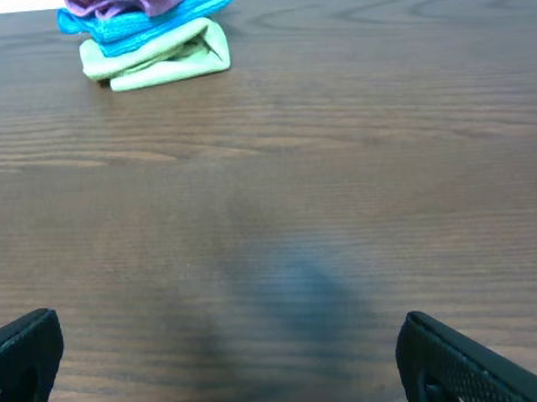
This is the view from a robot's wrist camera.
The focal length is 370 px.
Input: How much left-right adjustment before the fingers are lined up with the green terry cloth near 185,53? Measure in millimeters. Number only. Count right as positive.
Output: -42
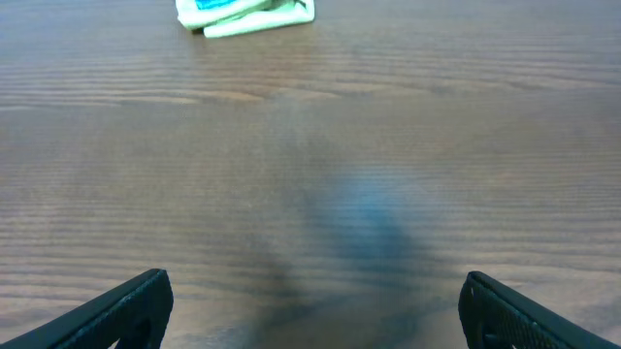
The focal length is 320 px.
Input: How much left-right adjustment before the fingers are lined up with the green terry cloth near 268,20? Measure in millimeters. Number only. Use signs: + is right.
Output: -51
